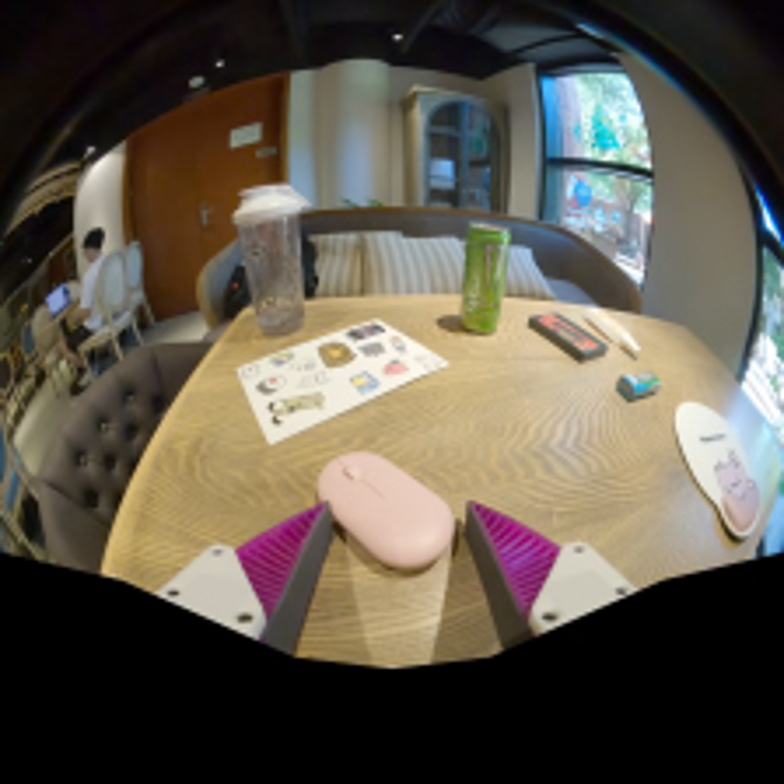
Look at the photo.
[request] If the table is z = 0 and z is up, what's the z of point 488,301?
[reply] 49 mm.
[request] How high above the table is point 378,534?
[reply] 35 mm.
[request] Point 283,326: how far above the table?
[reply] 16 mm.
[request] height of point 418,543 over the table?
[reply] 37 mm.
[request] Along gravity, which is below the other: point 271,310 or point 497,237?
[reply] Point 271,310.
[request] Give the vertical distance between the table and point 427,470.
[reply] 0 mm.
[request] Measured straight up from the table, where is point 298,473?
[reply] 0 mm.
